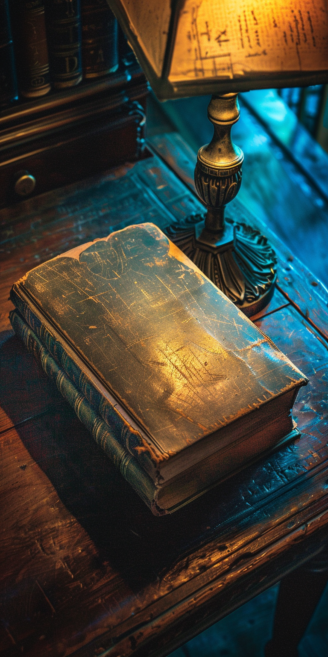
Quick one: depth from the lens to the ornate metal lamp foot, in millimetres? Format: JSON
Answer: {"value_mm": 943}
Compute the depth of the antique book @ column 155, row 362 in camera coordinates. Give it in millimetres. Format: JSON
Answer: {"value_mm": 799}
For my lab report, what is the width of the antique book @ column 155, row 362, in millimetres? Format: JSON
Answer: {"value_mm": 156}
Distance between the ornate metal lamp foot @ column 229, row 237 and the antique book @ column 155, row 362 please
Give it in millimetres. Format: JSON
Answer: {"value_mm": 198}
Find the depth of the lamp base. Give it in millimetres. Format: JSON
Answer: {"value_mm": 939}
